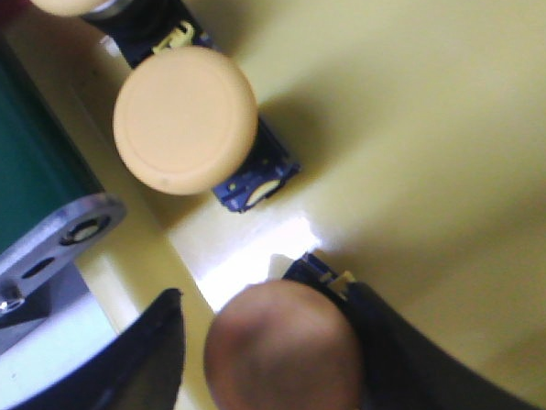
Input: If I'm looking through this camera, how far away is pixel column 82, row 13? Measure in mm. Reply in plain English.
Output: The distance between the lens and pixel column 82, row 13 is 129 mm.
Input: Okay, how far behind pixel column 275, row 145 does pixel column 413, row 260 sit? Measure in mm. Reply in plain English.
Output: Pixel column 413, row 260 is farther from the camera than pixel column 275, row 145 by 25 mm.
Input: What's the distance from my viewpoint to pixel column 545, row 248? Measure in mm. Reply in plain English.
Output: The camera's distance to pixel column 545, row 248 comes out to 167 mm.
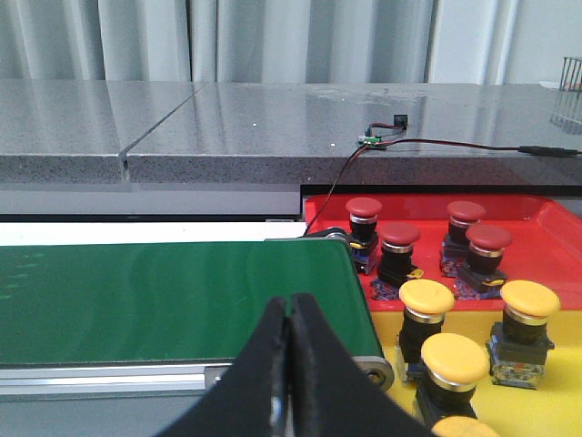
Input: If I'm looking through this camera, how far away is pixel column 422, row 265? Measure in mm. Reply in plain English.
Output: The distance between the lens and pixel column 422, row 265 is 499 mm.
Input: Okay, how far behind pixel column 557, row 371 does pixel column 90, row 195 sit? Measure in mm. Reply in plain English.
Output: Pixel column 90, row 195 is farther from the camera than pixel column 557, row 371 by 233 mm.
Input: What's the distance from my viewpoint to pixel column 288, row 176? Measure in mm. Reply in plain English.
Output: The camera's distance to pixel column 288, row 176 comes out to 570 mm.
